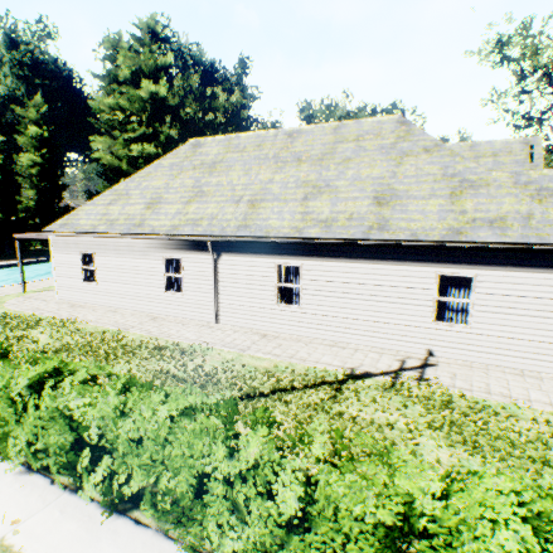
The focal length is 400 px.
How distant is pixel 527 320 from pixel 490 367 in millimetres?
1557

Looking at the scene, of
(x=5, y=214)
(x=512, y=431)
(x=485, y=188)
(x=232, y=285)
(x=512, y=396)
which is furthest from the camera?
(x=5, y=214)

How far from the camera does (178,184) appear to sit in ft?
58.8

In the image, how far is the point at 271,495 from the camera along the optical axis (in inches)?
246

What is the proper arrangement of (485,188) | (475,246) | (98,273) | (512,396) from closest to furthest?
(512,396) → (475,246) → (485,188) → (98,273)

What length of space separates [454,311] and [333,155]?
7.38m

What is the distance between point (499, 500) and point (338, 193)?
11.7 metres

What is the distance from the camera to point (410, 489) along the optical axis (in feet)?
13.4

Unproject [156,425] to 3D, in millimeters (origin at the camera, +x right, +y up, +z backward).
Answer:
(-1624, -2003, -5200)

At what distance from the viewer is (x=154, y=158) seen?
44243 millimetres

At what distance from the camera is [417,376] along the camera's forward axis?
1110 centimetres

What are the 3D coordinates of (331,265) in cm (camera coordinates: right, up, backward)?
(171, 35, -1338)

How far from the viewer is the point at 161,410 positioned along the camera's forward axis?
17.5 ft

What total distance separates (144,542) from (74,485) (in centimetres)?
177

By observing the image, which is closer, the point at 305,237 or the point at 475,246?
the point at 475,246

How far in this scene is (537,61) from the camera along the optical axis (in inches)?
1505

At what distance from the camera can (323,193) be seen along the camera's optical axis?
48.0 feet

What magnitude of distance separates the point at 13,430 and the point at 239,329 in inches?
357

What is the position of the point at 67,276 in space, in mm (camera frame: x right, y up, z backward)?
(-10309, 6, -18732)

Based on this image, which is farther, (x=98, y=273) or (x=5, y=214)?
(x=5, y=214)

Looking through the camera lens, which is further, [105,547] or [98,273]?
[98,273]

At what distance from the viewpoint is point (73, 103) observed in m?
53.3

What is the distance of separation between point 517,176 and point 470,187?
4.87ft
